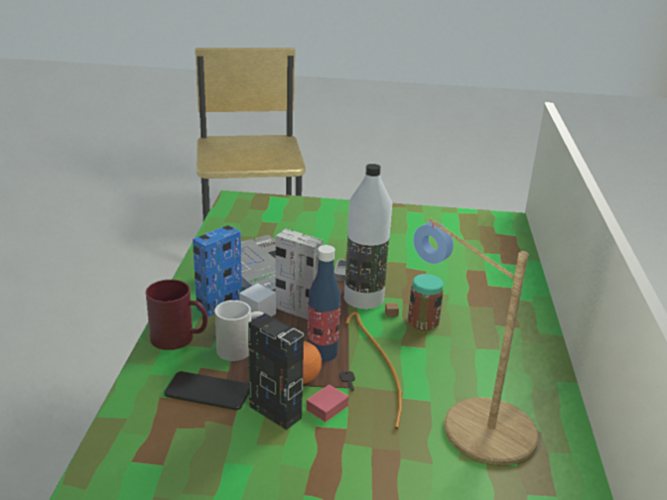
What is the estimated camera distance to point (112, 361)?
260.1cm

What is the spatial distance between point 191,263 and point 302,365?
608 mm

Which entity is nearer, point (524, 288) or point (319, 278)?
point (319, 278)

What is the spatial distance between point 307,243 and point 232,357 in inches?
10.49

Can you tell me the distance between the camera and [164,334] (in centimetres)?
143.2

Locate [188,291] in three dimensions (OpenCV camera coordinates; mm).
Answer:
(-285, 81, 1455)

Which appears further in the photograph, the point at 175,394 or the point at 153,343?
the point at 153,343

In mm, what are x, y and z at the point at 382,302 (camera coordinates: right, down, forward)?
(107, 113, 1626)

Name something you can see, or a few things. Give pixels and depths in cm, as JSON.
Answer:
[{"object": "block", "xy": [327, 403], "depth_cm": 129.7}, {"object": "bottle", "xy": [325, 307], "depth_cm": 137.4}, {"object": "box", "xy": [295, 271], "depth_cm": 151.9}]

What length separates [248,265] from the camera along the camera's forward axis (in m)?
1.696

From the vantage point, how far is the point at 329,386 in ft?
4.389

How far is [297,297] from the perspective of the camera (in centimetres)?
154.5

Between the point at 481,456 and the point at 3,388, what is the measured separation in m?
1.823

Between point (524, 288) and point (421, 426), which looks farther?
point (524, 288)

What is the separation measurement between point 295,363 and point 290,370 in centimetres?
1.4

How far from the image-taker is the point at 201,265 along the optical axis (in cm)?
150.5

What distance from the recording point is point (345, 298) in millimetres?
1623

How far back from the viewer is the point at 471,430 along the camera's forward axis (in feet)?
4.161
